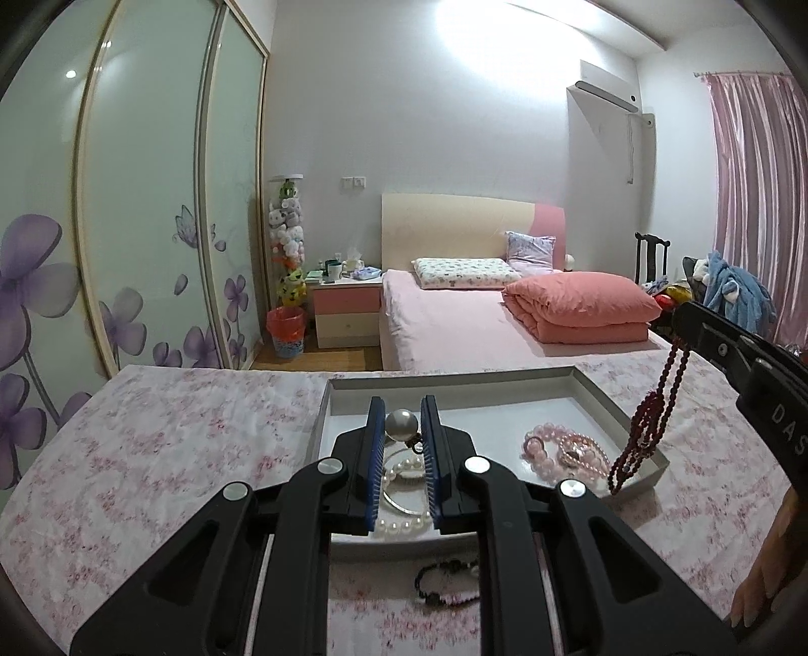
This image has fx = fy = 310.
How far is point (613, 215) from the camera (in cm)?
230.3
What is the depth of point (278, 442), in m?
0.29
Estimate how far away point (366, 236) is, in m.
2.18
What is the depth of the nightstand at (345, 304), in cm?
211.5
